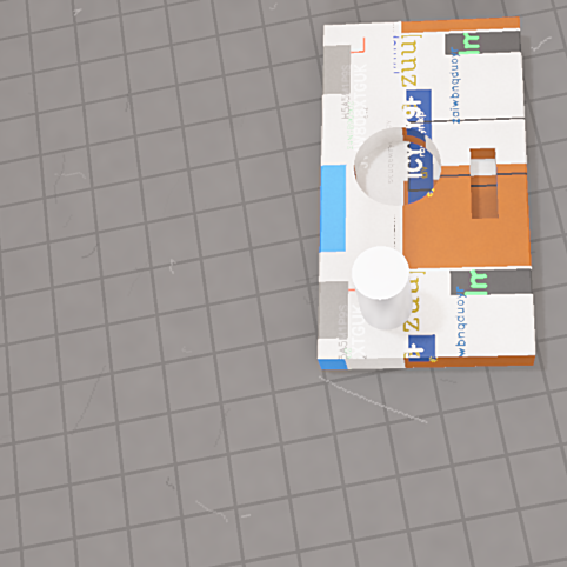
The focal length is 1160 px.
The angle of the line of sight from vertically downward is 23°.
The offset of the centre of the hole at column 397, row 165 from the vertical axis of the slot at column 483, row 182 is 26 mm.
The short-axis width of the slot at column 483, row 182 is 8 mm.
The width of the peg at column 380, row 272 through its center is 15 mm.
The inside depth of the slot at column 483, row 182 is 7 mm.
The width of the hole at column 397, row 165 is 26 mm.
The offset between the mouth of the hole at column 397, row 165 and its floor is 9 mm.
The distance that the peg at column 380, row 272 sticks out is 25 mm.
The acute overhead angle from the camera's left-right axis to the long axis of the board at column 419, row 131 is 88°.
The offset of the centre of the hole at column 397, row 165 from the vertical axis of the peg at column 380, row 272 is 44 mm.
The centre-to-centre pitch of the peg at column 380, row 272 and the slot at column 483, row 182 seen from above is 47 mm.
